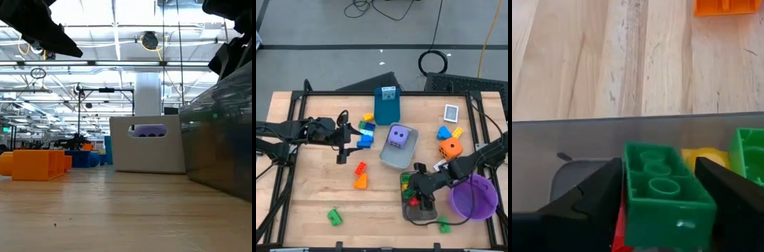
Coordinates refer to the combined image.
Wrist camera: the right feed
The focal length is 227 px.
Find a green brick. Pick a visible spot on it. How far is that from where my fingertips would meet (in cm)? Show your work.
Where the fingertips would meet: pixel (658, 165), depth ≈ 10.9 cm
Green brick: pixel (664, 192), depth ≈ 7.8 cm
Ahead = object depth − fingertip depth = 7.8 − 10.9 = -3.1 cm
Right of the fingertips ≈ -0.1 cm
Down from the fingertips ≈ 0.4 cm
Straight-line distance = √(ahead² + right² + down²) = √((-3.1)² + (-0.1)² + 0.4²) = 3.1 cm
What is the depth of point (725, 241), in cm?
7.6
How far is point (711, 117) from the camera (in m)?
0.119
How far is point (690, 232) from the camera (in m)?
0.073
